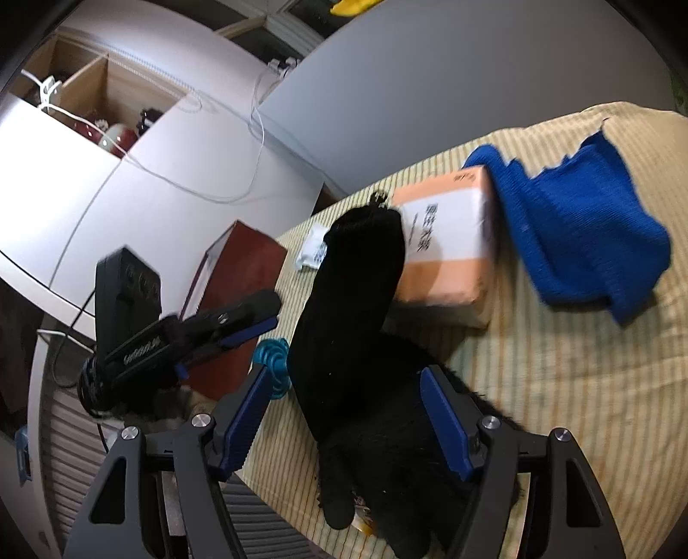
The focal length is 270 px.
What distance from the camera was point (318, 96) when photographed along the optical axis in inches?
19.37

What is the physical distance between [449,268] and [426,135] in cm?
56.0

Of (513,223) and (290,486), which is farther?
(290,486)

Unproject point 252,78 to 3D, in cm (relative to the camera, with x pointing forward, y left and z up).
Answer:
(57.8, 28.7, 68.9)

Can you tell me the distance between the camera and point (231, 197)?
0.544 meters

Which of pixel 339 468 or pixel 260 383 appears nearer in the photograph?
pixel 260 383

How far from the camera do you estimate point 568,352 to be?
0.339ft

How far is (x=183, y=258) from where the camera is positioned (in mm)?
462

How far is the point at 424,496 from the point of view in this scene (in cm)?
10.7

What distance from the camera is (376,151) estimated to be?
0.619m

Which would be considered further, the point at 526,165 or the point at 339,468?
the point at 526,165

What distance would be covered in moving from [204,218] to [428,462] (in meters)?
0.575

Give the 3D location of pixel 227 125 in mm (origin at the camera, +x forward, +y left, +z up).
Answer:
(533, 303, 450)

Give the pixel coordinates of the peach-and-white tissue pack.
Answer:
[447, 245]

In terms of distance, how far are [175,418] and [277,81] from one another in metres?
0.957

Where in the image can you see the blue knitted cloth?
(575, 232)

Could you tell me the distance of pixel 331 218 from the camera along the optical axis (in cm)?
35.5

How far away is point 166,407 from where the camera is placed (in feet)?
0.471

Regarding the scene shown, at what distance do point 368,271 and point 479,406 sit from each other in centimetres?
9.9
